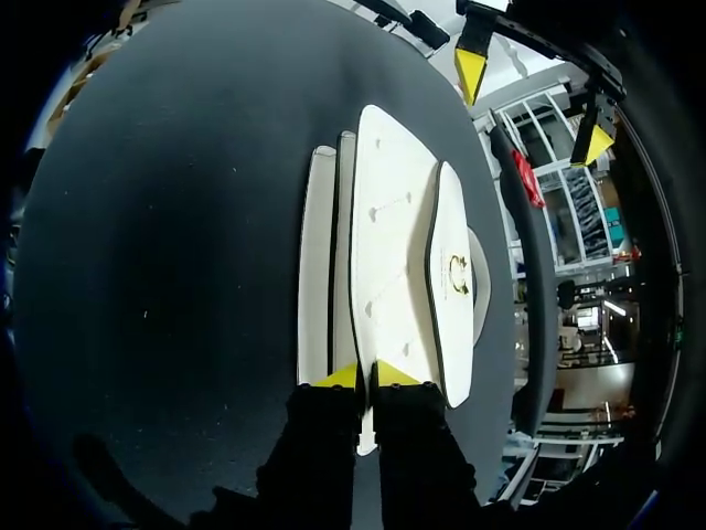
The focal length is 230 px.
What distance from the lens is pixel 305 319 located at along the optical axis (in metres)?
0.137

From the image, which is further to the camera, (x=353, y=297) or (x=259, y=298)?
(x=259, y=298)

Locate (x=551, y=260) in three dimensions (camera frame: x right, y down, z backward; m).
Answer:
(1.047, -0.081, -1.018)

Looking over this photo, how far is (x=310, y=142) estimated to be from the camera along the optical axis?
0.161 meters

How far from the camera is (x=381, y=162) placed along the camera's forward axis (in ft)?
0.387

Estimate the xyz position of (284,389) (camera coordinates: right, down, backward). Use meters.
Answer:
(-0.050, 0.070, -0.124)

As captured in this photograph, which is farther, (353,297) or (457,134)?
(457,134)

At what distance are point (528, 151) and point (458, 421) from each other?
3.880m

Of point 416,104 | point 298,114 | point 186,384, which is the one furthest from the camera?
point 416,104

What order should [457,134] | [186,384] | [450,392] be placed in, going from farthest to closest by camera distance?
[457,134]
[450,392]
[186,384]

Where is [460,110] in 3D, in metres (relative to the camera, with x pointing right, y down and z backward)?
(0.234, -0.406, -0.441)

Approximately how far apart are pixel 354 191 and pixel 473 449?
395 millimetres

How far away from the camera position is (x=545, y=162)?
2367 millimetres

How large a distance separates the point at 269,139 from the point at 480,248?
0.267m

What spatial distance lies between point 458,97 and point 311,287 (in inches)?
26.38

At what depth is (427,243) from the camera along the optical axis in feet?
0.428

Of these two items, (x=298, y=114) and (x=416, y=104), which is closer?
(x=298, y=114)

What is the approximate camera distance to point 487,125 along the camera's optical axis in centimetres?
90.7

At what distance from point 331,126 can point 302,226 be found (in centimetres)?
10.6

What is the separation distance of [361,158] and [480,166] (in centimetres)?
42.8

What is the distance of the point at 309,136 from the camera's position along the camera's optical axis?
16.1 centimetres

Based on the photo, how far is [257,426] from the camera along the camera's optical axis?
0.107 meters

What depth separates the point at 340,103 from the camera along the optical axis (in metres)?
0.189
